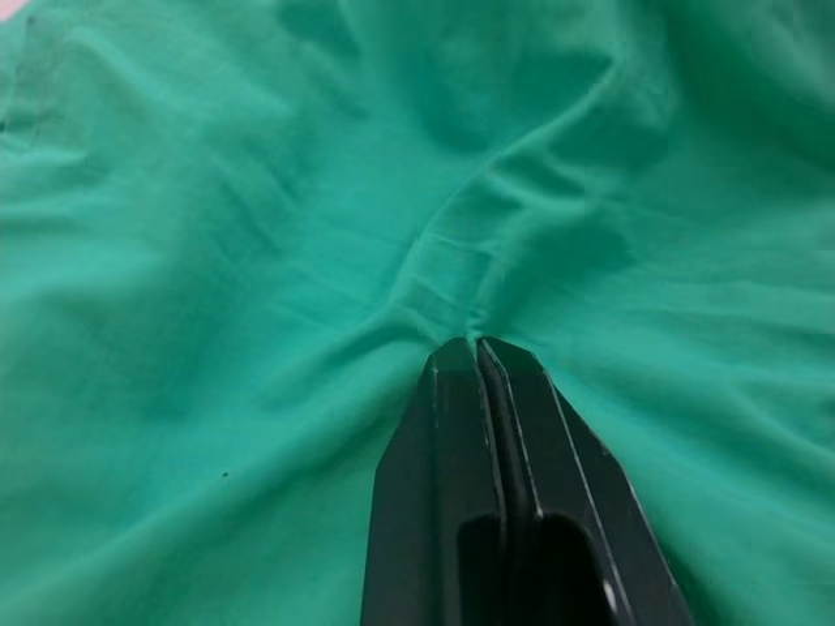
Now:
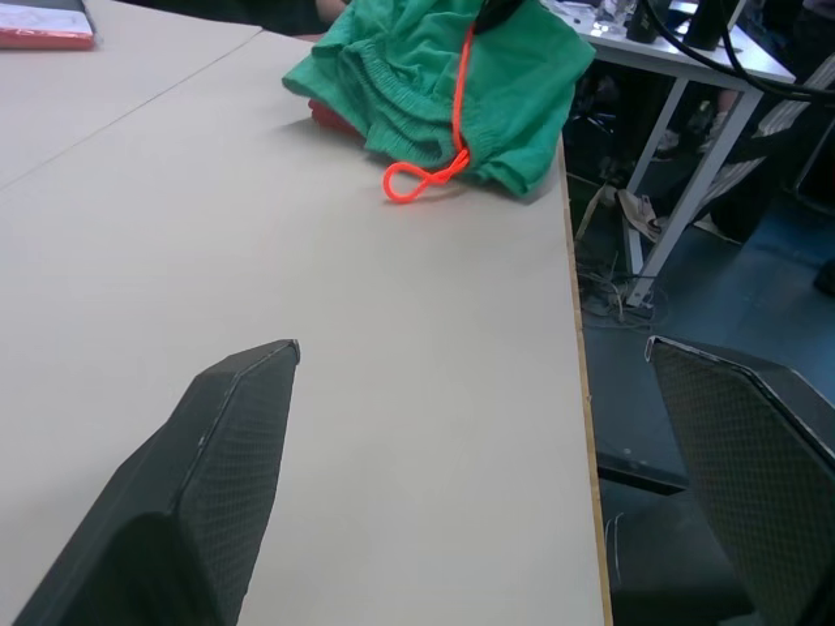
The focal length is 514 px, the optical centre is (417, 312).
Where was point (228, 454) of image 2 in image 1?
on the gripper
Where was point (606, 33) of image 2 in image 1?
out of view
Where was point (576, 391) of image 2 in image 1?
out of view
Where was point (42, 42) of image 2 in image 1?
out of view
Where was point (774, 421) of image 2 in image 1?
on the gripper
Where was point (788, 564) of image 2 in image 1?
on the gripper
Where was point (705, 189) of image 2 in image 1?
out of view
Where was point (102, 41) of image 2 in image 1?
out of view
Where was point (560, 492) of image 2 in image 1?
out of view
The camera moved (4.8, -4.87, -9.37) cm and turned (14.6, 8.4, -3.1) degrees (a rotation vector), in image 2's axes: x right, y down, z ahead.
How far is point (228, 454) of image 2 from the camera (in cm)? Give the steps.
Same point in image 1: it moves with the camera, so can't triangulate
Estimated depth: about 6.8 cm
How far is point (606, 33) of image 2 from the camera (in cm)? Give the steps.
Same point in image 1: out of view, so can't triangulate
Estimated depth: about 96.8 cm
